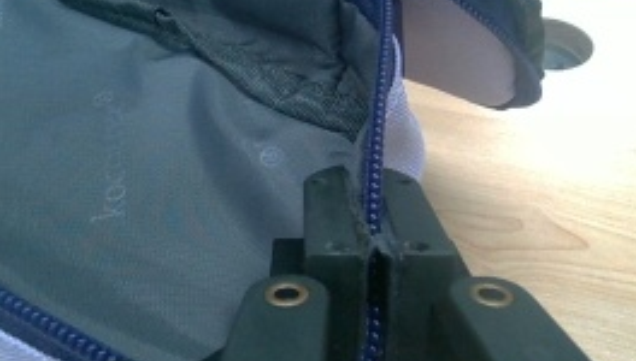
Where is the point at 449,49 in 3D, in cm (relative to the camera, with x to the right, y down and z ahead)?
(4.0, -4.0, 16.1)

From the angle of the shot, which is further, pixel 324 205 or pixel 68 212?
pixel 68 212

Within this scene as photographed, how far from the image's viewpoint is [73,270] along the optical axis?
3.96 inches

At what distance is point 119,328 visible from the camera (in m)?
0.094

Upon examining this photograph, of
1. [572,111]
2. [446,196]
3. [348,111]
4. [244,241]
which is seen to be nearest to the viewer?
[244,241]

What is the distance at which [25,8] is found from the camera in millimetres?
166

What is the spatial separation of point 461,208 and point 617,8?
0.603ft

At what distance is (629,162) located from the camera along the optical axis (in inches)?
9.39

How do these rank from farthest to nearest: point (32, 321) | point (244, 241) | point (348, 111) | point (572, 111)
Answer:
point (572, 111) → point (348, 111) → point (244, 241) → point (32, 321)

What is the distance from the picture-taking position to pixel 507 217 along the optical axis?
0.738 feet

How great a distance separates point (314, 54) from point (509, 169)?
13.3 cm

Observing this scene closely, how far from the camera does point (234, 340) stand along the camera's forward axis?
0.061 m

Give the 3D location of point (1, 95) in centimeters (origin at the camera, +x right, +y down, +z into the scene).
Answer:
(-8.6, -2.3, 14.1)

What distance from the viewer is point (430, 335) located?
0.076 metres

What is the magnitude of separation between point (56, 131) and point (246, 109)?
0.048m

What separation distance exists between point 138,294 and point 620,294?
0.181 m

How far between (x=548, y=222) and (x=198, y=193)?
0.164 metres

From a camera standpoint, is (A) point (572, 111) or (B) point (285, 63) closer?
(B) point (285, 63)

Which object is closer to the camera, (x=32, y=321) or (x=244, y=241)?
(x=32, y=321)

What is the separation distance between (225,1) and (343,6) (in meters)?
0.041

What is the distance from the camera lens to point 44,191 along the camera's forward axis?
0.117 m

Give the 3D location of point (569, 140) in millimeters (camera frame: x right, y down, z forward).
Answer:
(120, -19, 250)

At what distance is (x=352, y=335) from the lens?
0.253 feet
